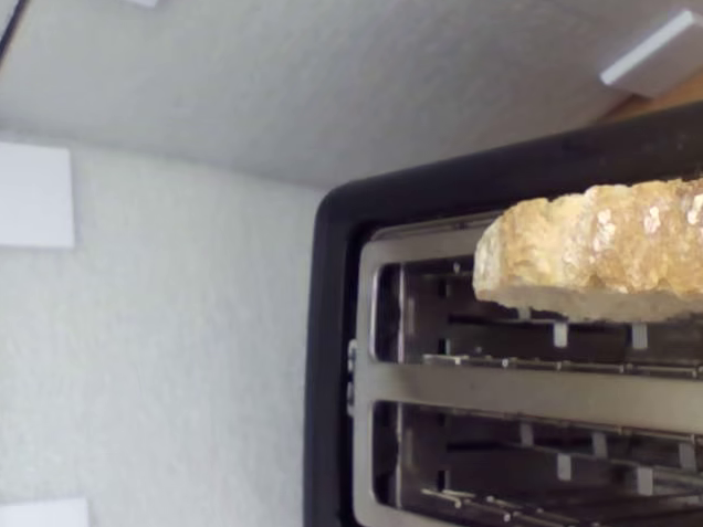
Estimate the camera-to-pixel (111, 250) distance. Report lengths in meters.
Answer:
0.576 meters
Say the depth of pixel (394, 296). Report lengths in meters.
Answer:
0.472 meters
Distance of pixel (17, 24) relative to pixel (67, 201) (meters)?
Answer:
0.131 meters
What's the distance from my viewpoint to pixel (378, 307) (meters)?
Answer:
0.467 meters
